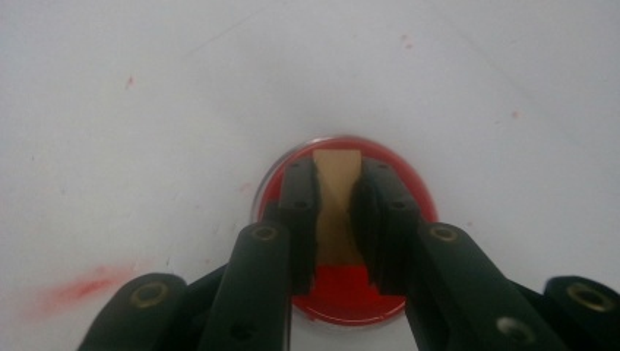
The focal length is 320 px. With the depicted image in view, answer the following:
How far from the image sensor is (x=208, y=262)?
0.130 metres

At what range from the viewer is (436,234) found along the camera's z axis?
74 mm

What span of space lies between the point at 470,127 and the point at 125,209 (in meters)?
0.171

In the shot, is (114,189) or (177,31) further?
(177,31)

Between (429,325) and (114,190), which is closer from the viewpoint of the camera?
(429,325)

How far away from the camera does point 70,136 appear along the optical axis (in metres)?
0.135

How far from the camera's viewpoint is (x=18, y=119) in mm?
133

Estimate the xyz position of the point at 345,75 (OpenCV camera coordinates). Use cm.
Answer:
(1.9, -5.3, 16.5)

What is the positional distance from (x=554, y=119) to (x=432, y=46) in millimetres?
82

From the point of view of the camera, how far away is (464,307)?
5.3cm

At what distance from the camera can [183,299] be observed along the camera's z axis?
6.1cm

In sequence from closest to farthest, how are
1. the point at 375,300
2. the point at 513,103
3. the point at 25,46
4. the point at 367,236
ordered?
the point at 367,236 → the point at 375,300 → the point at 25,46 → the point at 513,103

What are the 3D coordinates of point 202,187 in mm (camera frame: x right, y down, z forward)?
(-46, 5, 138)

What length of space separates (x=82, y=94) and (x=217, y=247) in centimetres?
9.2

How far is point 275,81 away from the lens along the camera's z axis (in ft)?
0.516

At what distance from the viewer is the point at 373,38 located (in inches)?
6.85

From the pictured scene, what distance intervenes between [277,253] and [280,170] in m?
0.051

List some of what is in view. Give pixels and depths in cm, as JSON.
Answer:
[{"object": "tan stamp", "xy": [337, 192], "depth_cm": 9.9}]
